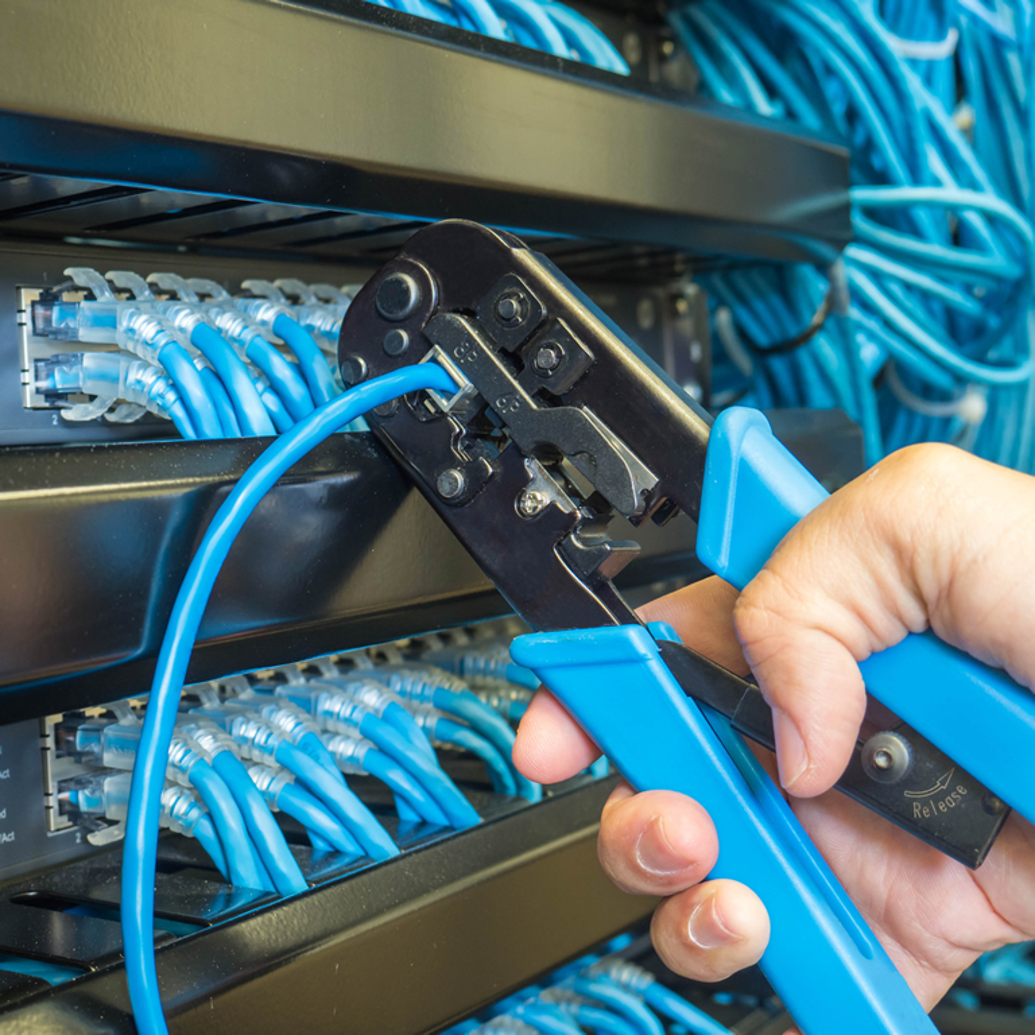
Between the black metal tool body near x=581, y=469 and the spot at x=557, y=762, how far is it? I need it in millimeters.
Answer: Around 62 millimetres.
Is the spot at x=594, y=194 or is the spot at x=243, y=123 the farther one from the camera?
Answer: The spot at x=594, y=194.
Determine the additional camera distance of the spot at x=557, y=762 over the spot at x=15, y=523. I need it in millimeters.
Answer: It's 60 millimetres deeper.
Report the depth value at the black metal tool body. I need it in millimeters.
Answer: The black metal tool body sits about 283 millimetres away.
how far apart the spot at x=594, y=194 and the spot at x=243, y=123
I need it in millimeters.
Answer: Straight line: 91 millimetres.
